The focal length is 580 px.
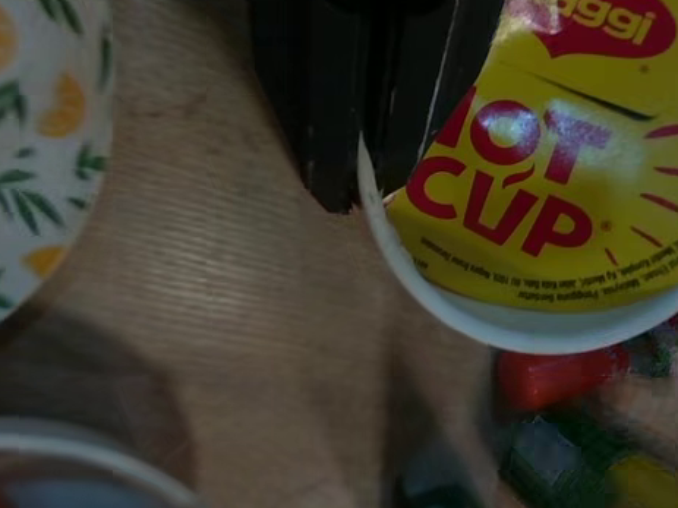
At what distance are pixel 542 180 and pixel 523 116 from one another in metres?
0.01

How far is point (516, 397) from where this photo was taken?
0.858 ft

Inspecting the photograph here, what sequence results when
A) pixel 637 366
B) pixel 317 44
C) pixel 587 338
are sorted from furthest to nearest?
pixel 637 366, pixel 587 338, pixel 317 44

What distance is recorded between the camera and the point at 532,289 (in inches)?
4.68

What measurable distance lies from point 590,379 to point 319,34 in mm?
234

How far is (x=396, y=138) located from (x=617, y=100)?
68 millimetres

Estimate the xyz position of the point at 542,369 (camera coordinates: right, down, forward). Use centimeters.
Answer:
(8.7, 5.0, 24.9)

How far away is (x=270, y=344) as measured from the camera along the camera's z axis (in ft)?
0.72

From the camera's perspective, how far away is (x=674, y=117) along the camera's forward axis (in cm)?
12.1

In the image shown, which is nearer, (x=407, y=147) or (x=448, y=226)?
(x=407, y=147)

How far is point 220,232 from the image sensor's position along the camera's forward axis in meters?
0.20

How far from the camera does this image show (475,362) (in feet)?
0.86

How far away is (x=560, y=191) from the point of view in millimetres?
126

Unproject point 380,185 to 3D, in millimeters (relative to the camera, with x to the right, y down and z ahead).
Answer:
(6, -11, 91)

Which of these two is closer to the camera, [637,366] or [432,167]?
[432,167]

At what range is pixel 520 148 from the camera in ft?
0.42

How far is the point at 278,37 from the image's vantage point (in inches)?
2.79

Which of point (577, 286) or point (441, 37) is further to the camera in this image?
point (577, 286)

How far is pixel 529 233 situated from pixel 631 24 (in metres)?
0.05

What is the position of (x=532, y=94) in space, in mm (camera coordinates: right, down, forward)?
(42, -35, 130)

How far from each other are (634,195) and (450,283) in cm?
4.2

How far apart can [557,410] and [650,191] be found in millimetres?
169

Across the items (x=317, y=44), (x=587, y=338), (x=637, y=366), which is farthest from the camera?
(x=637, y=366)
